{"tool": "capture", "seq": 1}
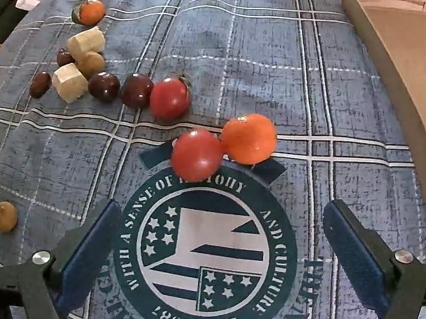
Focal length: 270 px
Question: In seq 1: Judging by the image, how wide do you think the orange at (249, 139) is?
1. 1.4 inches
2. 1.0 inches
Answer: 1

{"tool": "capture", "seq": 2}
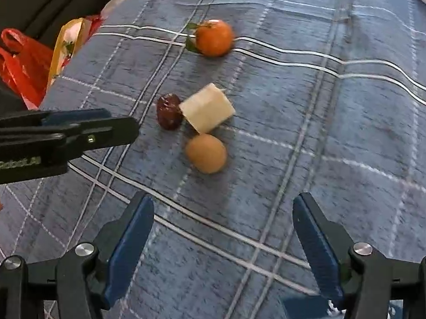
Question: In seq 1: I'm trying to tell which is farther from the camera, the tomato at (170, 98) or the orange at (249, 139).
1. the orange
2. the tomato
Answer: 2

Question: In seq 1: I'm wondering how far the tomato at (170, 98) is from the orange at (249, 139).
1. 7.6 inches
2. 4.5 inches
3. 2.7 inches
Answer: 3

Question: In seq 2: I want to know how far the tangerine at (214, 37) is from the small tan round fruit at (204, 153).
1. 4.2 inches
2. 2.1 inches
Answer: 1

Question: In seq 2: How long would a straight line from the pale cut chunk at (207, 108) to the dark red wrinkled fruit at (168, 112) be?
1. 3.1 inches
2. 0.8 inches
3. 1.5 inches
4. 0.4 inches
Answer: 3

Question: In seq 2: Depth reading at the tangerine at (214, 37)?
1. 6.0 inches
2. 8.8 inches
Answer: 2

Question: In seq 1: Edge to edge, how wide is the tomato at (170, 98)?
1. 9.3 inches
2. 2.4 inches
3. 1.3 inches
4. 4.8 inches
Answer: 3

